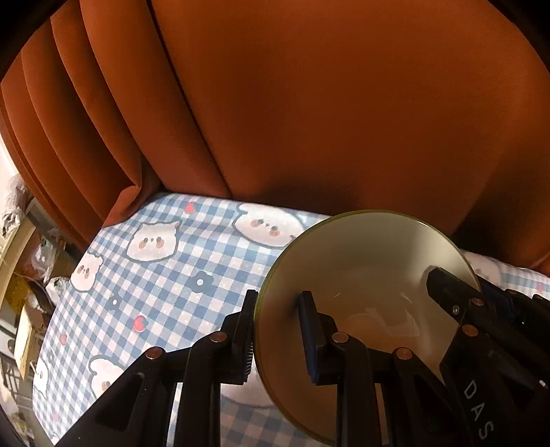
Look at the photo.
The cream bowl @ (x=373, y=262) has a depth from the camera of 13 centimeters.
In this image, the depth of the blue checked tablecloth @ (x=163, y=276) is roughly 25 centimeters.
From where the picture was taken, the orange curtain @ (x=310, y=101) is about 17 centimeters away.
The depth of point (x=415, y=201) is 22 centimeters.
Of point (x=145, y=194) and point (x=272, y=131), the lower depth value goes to point (x=272, y=131).
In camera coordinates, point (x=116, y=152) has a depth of 23 centimeters.
